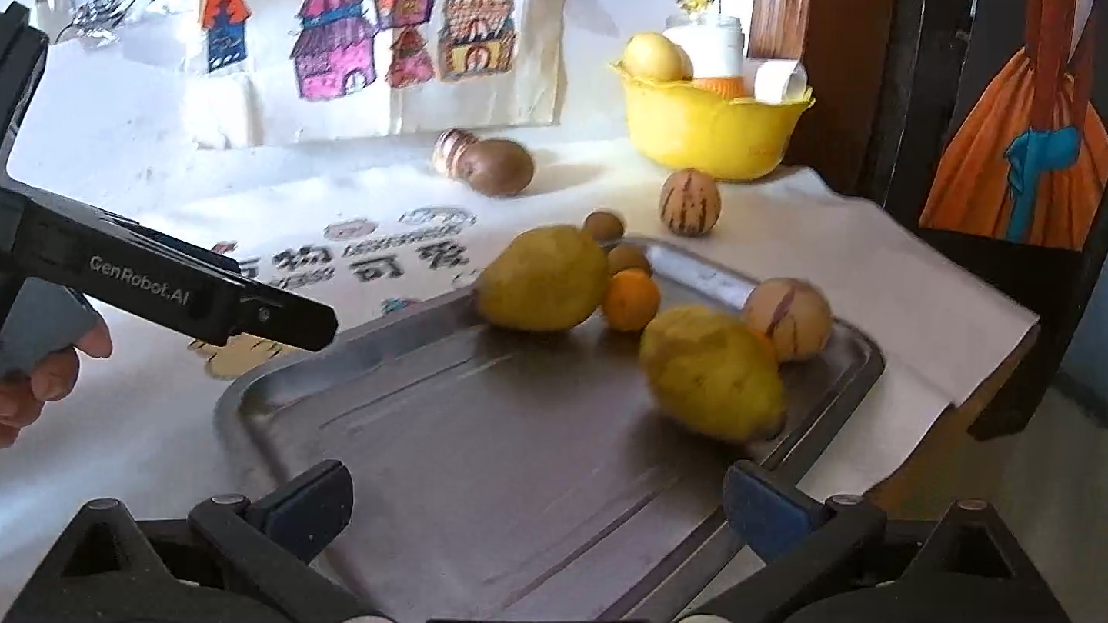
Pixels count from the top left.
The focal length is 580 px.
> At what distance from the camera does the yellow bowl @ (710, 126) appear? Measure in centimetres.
48.9 centimetres
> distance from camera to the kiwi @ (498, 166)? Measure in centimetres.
45.4 centimetres
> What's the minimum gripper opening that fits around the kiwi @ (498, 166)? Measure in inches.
2.5 inches
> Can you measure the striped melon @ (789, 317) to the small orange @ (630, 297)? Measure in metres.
0.084 metres
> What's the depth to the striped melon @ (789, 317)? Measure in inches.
10.8 inches
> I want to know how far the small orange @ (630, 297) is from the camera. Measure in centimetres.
29.9 centimetres
